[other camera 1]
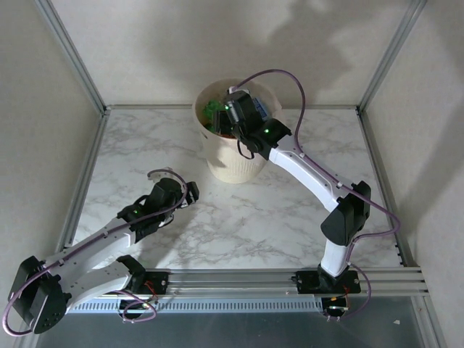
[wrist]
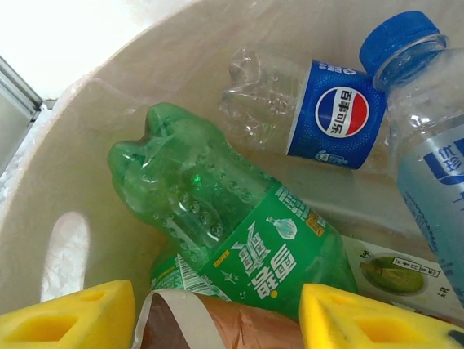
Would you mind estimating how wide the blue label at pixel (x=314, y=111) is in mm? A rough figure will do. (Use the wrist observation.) about 42 millimeters
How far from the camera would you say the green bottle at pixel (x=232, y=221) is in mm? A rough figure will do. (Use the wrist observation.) about 134 millimeters
